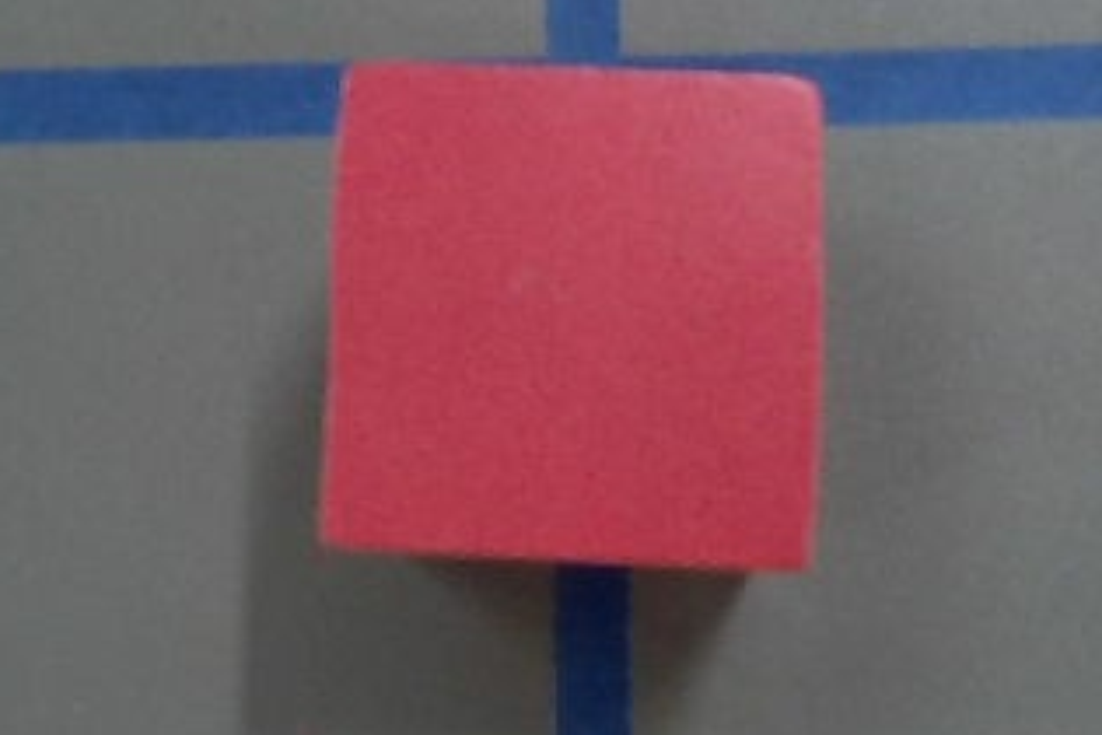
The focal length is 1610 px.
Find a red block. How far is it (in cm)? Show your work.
Position in the image: (578, 250)
Opposite edges: (566, 558), (587, 68)
Span in the image = sqrt((587 - 566)^2 + (558 - 68)^2) = 490 px
Real span: about 5.1 cm
Depth = focal length * real span / span in the image = 1610 * 5.1 / 490 = 16.8 cm
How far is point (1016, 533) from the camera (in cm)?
21.0
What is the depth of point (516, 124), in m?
0.167
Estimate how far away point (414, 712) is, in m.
0.211
